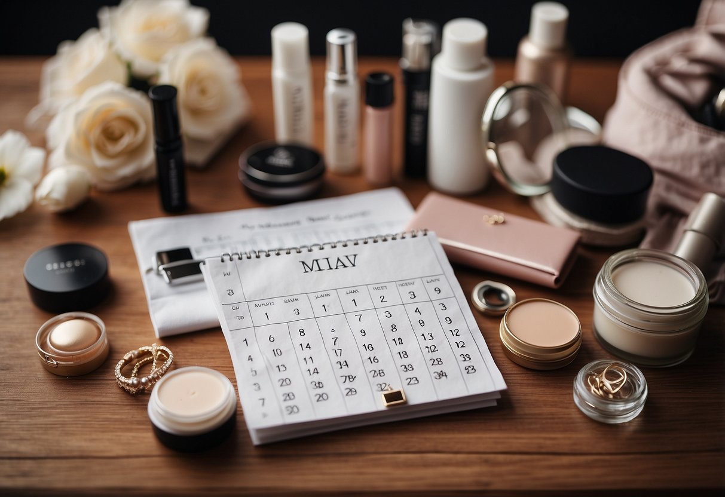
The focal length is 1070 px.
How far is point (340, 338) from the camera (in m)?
0.669
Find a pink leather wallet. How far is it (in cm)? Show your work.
Pixel: (499, 240)
Edges: (416, 212), (572, 263)
Size in pixels = sqrt((572 - 416)**2 + (263 - 212)**2) = 164 px
Real size ~ 11.4 cm
Distance = focal length * real size / size in pixels = 1070 * 11.4 / 164 = 74.4 cm
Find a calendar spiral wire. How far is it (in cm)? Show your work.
Pixel: (320, 246)
Edges: (221, 258), (427, 232)
Size in pixels = sqrt((427 - 221)**2 + (258 - 232)**2) = 208 px
Real size ~ 14.0 cm
Distance = focal length * real size / size in pixels = 1070 * 14.0 / 208 = 72.0 cm
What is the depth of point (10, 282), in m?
0.737
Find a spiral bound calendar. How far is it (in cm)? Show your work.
Pixel: (349, 334)
Edges: (221, 323), (486, 347)
Size in pixels = sqrt((486 - 221)**2 + (347 - 323)**2) = 266 px
Real size ~ 16.8 cm
Distance = focal length * real size / size in pixels = 1070 * 16.8 / 266 = 67.6 cm
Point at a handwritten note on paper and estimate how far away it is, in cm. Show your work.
Pixel: (245, 238)
Edges: (141, 278), (402, 195)
Size in pixels = sqrt((402 - 141)**2 + (278 - 195)**2) = 274 px
Real size ~ 20.2 cm
Distance = focal length * real size / size in pixels = 1070 * 20.2 / 274 = 78.9 cm
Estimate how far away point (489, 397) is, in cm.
64.9
